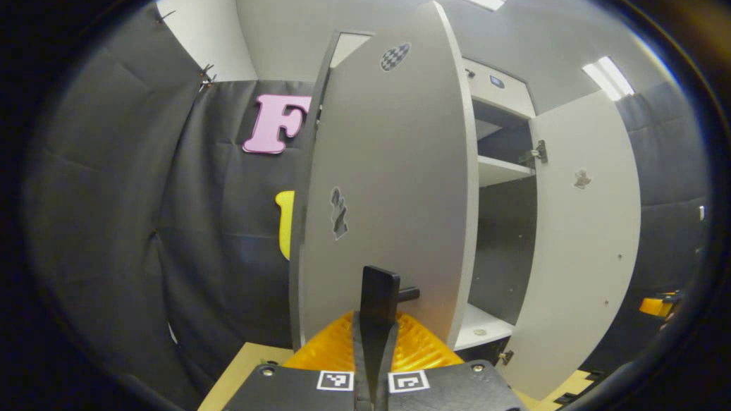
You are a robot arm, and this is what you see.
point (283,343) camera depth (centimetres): 56.7
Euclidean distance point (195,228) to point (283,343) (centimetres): 49.0
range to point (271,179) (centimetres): 58.7
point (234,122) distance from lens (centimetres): 56.3
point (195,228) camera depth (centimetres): 51.8
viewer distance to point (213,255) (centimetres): 52.9
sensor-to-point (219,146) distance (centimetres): 54.9
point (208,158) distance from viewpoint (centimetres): 54.0
